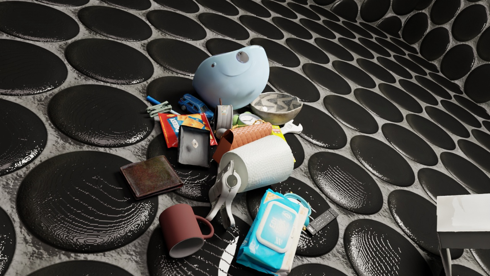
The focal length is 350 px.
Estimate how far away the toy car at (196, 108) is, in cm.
109.5
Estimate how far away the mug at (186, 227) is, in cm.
72.9
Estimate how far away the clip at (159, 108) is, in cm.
102.7
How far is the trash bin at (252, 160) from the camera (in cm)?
91.9
